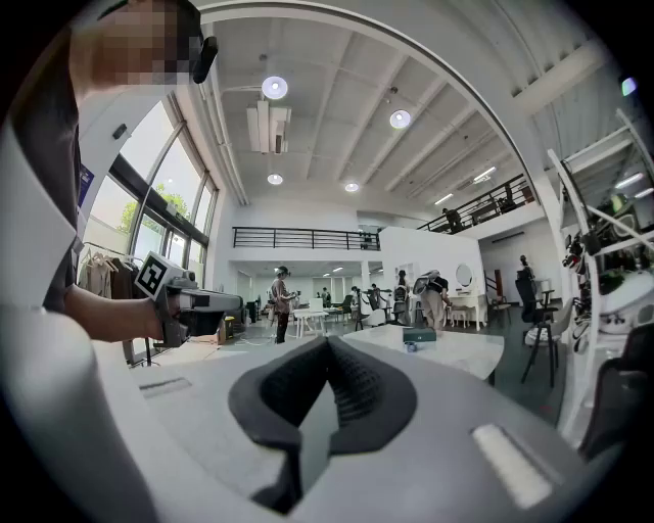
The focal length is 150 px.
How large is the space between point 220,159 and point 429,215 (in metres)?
11.01

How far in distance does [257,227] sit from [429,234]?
20.669 ft

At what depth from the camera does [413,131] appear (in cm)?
432.8

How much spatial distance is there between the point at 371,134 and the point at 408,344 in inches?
262.51

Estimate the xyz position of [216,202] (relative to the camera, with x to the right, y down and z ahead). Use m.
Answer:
(-3.714, -1.880, 4.294)

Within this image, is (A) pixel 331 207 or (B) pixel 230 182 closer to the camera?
(B) pixel 230 182

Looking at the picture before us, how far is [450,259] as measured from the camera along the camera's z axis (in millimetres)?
3689

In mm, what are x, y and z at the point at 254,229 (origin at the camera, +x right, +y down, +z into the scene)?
(-2920, -1199, 5772)

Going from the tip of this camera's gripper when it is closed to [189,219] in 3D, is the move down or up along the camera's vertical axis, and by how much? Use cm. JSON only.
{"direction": "up", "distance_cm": 109.0}

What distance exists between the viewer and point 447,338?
94.1 centimetres

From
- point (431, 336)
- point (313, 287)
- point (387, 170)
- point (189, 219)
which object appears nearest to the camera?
point (431, 336)

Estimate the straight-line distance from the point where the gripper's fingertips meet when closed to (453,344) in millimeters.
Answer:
1243

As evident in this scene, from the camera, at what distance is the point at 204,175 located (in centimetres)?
341.7

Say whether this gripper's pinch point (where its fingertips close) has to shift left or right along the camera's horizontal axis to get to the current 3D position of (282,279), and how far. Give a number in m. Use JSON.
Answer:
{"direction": "left", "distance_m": 0.974}

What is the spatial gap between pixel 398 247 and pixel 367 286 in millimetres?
2051

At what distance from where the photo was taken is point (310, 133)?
4.50 metres

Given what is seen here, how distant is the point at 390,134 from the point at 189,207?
7.13 m

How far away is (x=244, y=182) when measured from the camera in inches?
234.87

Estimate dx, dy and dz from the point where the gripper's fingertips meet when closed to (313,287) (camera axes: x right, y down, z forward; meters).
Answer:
(-0.832, 1.578, 8.600)

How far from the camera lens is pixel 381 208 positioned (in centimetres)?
765.1

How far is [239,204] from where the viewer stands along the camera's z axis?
5770 mm

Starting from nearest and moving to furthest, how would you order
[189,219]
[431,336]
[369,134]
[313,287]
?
[431,336]
[189,219]
[369,134]
[313,287]

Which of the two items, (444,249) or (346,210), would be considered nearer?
(444,249)

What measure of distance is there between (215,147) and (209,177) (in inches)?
41.47

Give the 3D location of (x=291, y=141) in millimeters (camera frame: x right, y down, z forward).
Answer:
(-1316, -4304, 4739)

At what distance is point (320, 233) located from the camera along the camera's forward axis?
6479mm

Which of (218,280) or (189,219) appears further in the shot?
(218,280)
